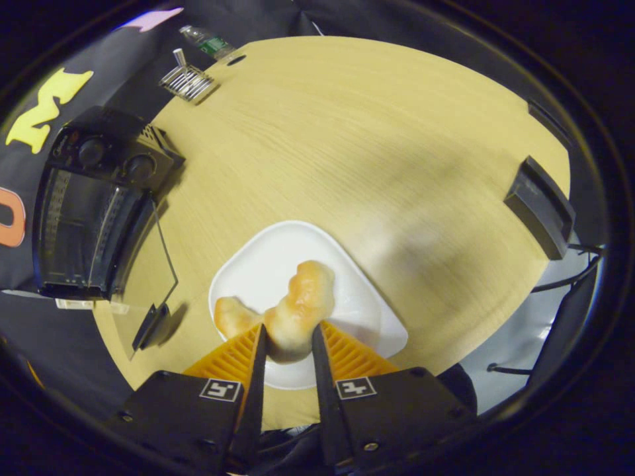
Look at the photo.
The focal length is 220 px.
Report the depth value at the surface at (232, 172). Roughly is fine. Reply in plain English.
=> The surface at (232, 172) sits about 8 inches away.
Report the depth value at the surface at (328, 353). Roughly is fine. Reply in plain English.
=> The surface at (328, 353) sits about 4 inches away.
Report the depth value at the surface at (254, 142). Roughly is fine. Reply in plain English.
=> The surface at (254, 142) sits about 8 inches away.
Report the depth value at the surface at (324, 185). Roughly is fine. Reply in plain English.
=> The surface at (324, 185) sits about 7 inches away.
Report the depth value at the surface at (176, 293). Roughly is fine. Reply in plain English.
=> The surface at (176, 293) sits about 8 inches away.
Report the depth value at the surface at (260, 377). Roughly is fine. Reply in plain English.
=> The surface at (260, 377) sits about 3 inches away.
